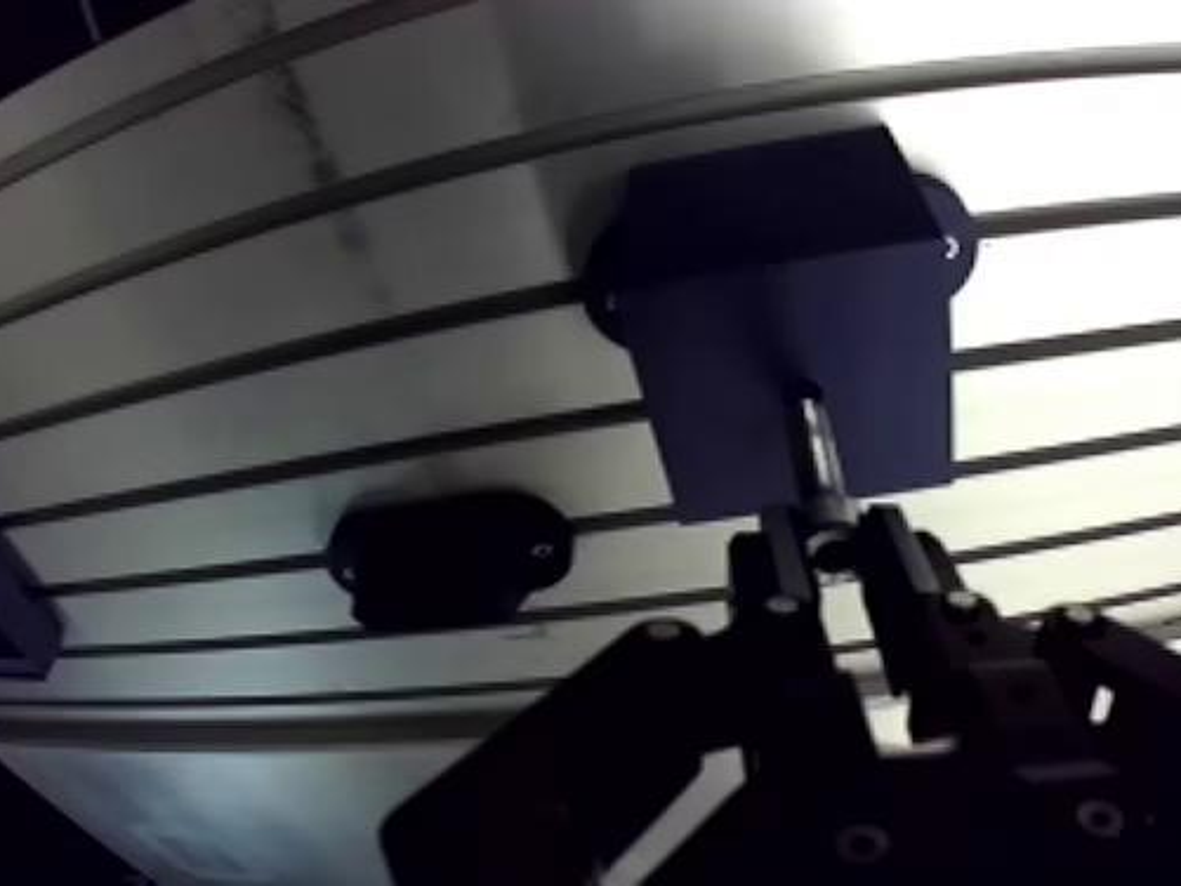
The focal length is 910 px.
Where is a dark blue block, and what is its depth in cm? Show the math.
Pixel: (786, 307)
Opposite edges: (626, 349), (950, 300)
Size in the image = √((950 − 626)² + (349 − 300)²) = 328 px
Real size ≈ 7.5 cm
Depth = focal length × real size / size in the image = 910 × 7.5 / 328 = 20.8 cm
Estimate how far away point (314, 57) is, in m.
0.224
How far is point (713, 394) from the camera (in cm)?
21.4
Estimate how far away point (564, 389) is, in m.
0.301
